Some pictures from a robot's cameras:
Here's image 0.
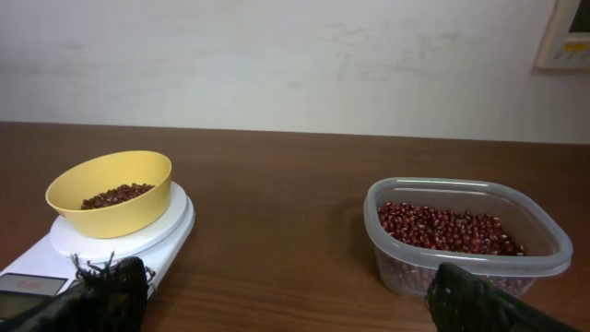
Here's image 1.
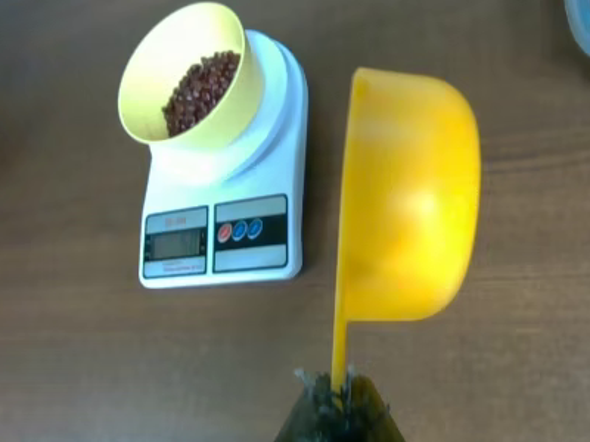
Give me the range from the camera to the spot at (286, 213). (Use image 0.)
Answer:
Estimated at 398 millimetres.
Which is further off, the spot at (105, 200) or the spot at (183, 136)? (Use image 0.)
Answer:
The spot at (183, 136) is deeper.
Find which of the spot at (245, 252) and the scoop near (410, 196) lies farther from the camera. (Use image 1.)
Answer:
I think the spot at (245, 252).
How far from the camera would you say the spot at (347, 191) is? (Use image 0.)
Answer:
440 millimetres, roughly.
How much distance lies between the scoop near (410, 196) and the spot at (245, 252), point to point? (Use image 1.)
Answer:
Roughly 285 millimetres in a straight line.
